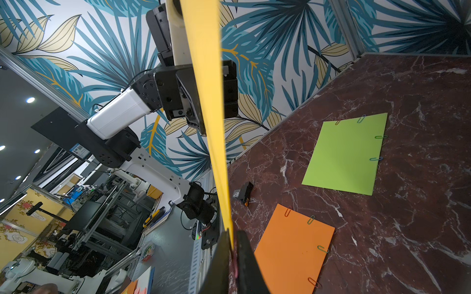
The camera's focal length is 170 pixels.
[request] is the lime green document seen at (x=344, y=155) narrow enough for a gripper opening of 30 centimeters?
[reply] yes
[request] Regarding the picture, is the orange document seen at (x=293, y=251) down or up from the lime green document seen at (x=344, y=155)?
[reply] down
